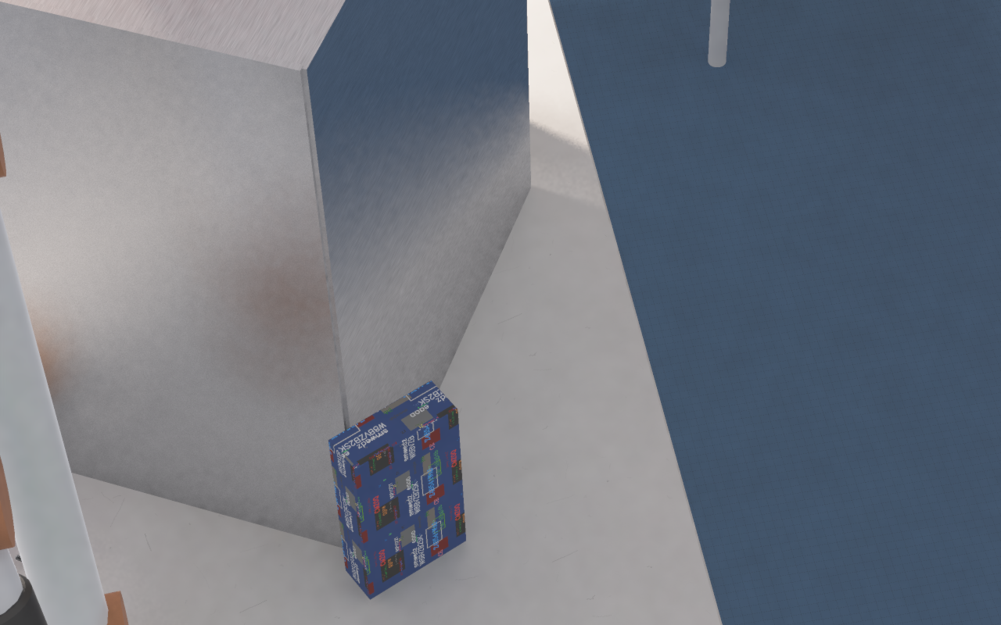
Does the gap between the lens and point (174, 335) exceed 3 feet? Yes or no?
Yes
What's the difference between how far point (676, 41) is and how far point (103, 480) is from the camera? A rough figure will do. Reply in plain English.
Along the optical axis, point (676, 41) lies beyond point (103, 480) by 6 feet.
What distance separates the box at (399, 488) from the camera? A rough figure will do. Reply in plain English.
The box at (399, 488) appears at a camera distance of 6 feet.
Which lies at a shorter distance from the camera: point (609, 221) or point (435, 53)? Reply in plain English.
Between point (609, 221) and point (435, 53), the one that comes first in depth is point (435, 53).
